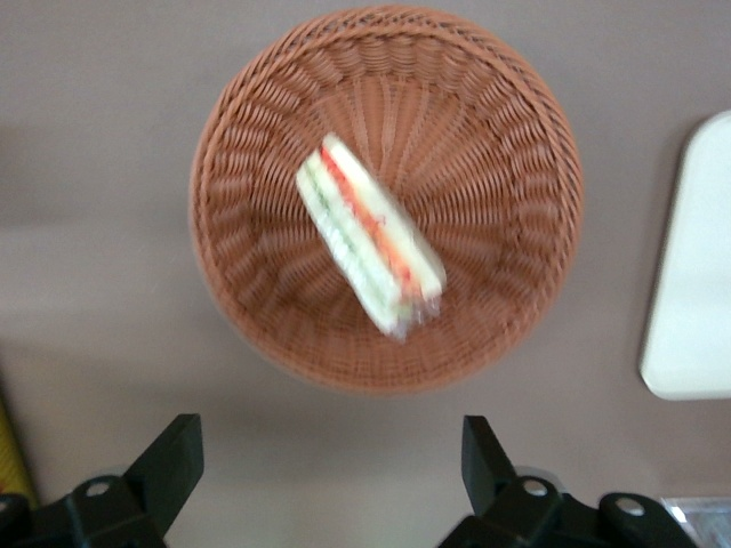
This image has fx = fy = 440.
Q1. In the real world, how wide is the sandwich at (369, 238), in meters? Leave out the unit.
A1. 0.057

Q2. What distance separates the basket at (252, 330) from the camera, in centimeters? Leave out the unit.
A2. 36.4

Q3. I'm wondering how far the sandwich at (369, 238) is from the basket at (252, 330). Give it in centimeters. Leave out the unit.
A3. 13.7

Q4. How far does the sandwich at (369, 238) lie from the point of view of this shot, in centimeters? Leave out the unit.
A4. 29.3

